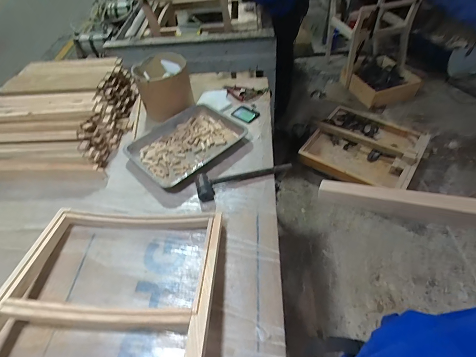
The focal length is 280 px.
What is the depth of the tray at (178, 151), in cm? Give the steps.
Opposite edges: (143, 171), (227, 116)
Real size: about 37.2 cm
Size in the image = sqrt((227 - 143)^2 + (171 - 116)^2) = 100 px
Distance = focal length * real size / size in the image = 280 * 37.2 / 100 = 104.2 cm
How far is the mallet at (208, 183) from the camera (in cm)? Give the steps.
Opposite edges: (196, 177), (292, 166)
Real size: about 32.1 cm
Size in the image = sqrt((292 - 196)^2 + (177 - 166)^2) = 97 px
Distance = focal length * real size / size in the image = 280 * 32.1 / 97 = 92.7 cm
